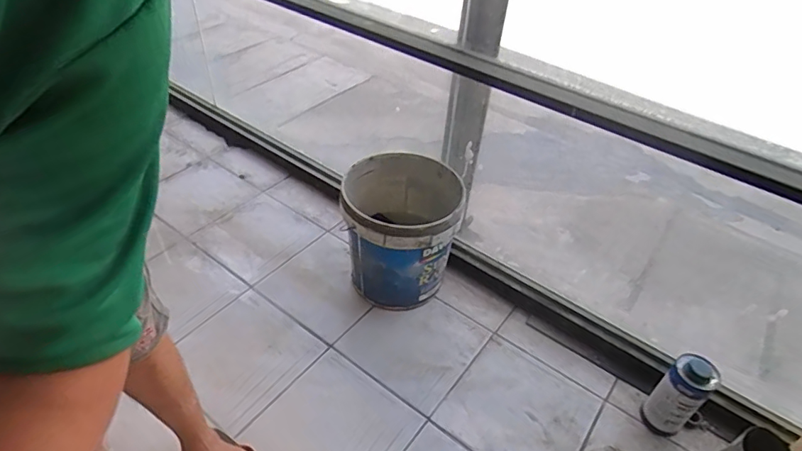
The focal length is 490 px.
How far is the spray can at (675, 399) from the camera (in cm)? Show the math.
Opposite edges: (708, 359), (650, 430)
Physical size: about 19.9 cm
Size in pixels = sqrt((708 - 650)^2 + (430 - 359)^2) = 92 px
Depth = focal length * physical size / size in pixels = 490 * 19.9 / 92 = 106.0 cm
